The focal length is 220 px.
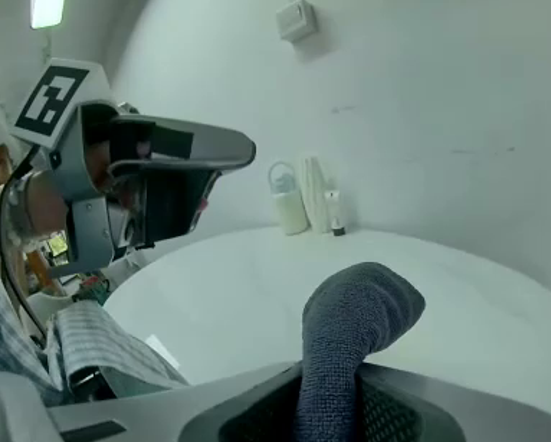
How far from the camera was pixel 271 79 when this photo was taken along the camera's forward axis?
62.3 centimetres

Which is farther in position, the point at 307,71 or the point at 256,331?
the point at 307,71

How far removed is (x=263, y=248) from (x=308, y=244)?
14.1cm

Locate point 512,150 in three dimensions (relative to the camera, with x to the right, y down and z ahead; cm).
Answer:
(45.3, -17.0, 27.0)

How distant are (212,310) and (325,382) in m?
0.375

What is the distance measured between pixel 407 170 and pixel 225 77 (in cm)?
69.3

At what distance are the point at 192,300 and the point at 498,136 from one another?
739 millimetres

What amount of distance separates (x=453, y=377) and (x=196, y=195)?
30.0cm

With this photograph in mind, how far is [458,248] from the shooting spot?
0.403m

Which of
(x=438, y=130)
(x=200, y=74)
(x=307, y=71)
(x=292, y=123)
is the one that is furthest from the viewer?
(x=200, y=74)

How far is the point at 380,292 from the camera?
98 mm

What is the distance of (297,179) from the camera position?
0.650 meters

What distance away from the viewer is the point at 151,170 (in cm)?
17.5

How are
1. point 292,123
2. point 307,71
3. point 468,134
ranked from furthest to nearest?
point 292,123 → point 307,71 → point 468,134

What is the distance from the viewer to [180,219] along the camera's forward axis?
19.7 centimetres

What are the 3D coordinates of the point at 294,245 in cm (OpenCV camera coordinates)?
(5.0, 6.6, 59.2)

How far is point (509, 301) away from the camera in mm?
171

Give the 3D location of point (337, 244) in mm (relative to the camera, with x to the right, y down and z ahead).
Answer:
(151, 55, 517)

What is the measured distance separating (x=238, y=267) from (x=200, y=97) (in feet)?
2.392

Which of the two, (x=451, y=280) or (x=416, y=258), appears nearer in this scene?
(x=451, y=280)

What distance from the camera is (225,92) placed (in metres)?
0.769

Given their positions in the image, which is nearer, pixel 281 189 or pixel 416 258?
pixel 416 258

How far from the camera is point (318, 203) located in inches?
22.70
